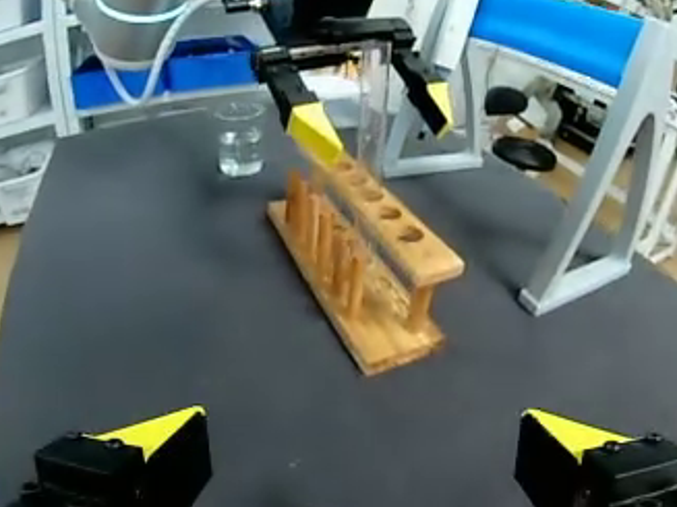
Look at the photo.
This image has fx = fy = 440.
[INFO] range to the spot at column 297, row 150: 63.8 centimeters.
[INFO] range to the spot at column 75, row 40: 169.8 centimeters.
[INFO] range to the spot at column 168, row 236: 44.3 centimeters.
